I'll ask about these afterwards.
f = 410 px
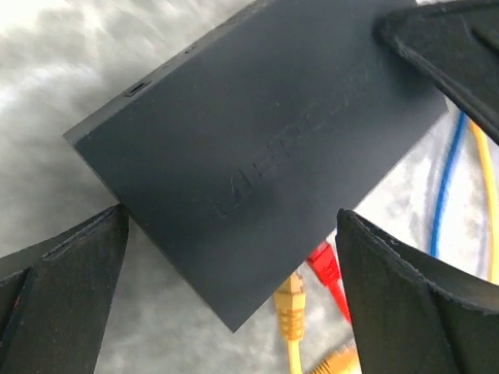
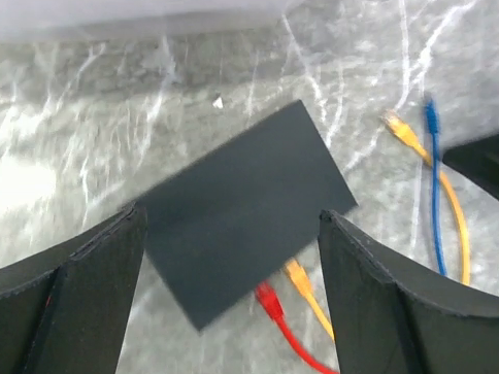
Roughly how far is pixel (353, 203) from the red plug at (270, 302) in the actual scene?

102 mm

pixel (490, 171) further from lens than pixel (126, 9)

yes

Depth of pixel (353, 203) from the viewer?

328 mm

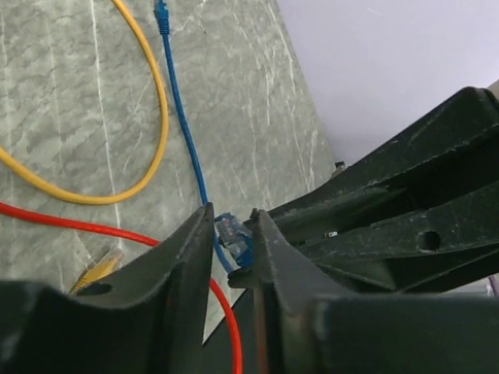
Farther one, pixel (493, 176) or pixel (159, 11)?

pixel (159, 11)

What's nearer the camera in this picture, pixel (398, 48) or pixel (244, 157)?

pixel (244, 157)

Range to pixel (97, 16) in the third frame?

335 mm

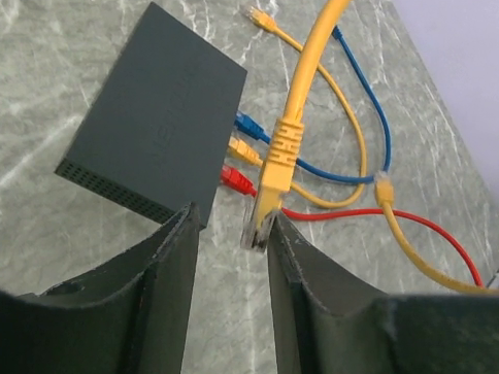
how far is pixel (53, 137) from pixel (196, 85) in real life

111 mm

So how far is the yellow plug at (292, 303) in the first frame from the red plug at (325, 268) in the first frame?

25 mm

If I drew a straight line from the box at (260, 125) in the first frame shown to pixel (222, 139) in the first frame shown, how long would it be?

17 mm

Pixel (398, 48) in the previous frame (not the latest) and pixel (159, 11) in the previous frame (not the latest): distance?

411 mm

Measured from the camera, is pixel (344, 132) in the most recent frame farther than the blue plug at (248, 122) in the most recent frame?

yes

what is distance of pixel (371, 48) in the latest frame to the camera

596 mm

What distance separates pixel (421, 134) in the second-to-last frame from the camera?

163 mm

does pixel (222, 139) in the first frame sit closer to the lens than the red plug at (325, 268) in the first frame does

yes

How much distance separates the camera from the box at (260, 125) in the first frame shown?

152 mm

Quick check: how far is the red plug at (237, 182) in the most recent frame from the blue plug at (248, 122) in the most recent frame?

59 mm

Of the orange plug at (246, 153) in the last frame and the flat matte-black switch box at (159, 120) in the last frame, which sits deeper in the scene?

the orange plug

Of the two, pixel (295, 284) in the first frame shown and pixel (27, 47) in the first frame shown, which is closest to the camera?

pixel (27, 47) in the first frame shown

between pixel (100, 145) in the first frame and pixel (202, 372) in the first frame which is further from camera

pixel (202, 372) in the first frame

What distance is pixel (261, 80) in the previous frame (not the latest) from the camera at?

563 mm

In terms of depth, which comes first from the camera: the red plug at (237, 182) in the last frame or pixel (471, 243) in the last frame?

the red plug at (237, 182) in the last frame

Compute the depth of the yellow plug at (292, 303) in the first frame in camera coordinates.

194 mm

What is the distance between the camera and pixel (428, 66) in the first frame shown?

158 mm

